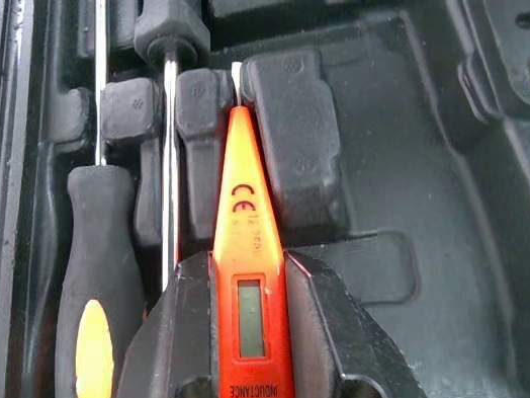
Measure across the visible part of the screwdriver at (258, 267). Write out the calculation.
Physical size ≈ 1.5 cm
Edge pixels: (215, 270), (283, 266)
Size in the image = √((283 − 215)² + (270 − 266)²) = 68 px
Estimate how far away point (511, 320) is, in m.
0.10
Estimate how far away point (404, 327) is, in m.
0.10
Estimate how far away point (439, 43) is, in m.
0.11
